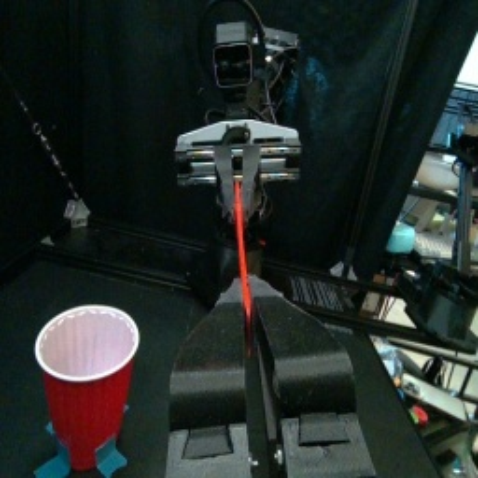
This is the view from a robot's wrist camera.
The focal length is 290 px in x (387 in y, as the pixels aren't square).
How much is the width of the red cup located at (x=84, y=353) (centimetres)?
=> Around 7.9 centimetres.
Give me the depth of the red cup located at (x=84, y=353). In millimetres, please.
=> Around 369 millimetres.
